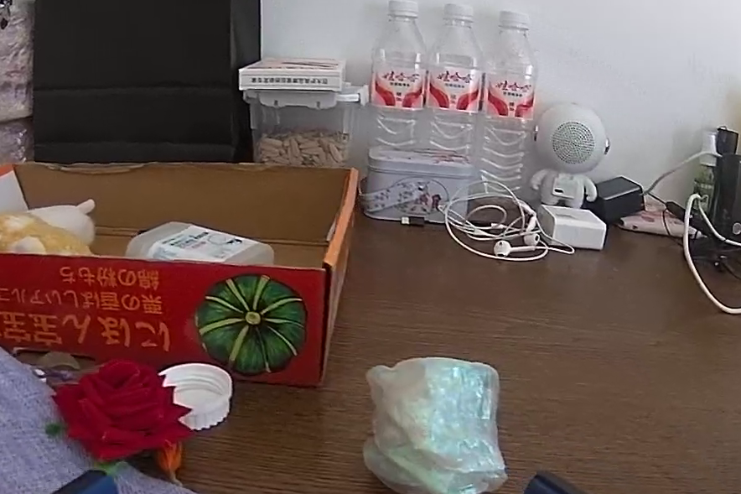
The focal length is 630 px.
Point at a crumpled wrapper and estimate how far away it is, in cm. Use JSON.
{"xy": [437, 424], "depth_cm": 23.6}
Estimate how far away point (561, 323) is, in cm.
42.5
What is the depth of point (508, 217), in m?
0.620
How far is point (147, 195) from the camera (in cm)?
52.9
